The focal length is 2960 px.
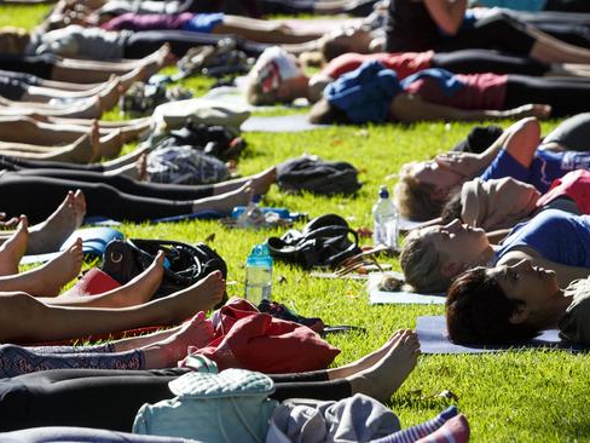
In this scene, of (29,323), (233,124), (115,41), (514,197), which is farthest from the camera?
(115,41)

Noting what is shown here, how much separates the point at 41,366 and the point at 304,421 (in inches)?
60.8

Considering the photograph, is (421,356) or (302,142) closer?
(421,356)

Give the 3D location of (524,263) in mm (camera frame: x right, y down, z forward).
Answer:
(1041, 189, 13466)

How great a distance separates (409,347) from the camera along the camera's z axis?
11.7m

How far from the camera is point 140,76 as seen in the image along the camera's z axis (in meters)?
27.7

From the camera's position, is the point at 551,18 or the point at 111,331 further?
the point at 551,18

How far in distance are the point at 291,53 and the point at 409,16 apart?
4.60 metres

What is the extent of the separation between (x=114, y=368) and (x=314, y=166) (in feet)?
30.2

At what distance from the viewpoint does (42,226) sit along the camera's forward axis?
16.7 m

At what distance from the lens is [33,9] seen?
144 ft

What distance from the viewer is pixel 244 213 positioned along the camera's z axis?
18.3m

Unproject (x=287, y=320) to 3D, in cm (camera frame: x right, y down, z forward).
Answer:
(-3, 44, 1311)

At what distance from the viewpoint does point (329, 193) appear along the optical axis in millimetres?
20220

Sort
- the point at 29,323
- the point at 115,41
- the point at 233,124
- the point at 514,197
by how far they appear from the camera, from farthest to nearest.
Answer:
1. the point at 115,41
2. the point at 233,124
3. the point at 514,197
4. the point at 29,323

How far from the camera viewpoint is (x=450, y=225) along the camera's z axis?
15.1 meters

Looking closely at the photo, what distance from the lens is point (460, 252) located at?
15.0 metres

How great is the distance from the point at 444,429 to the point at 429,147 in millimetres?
13803

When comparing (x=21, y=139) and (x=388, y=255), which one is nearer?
(x=388, y=255)

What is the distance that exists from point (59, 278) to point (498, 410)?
154 inches

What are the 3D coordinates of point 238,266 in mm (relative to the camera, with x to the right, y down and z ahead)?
(-312, 251, 16436)

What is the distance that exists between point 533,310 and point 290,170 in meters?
7.24

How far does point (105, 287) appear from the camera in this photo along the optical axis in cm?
1425
